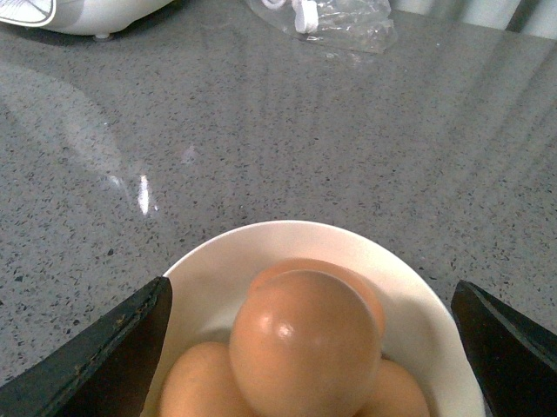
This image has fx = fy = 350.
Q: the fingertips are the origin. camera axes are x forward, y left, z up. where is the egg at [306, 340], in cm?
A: (-1.6, 0.1, -0.9)
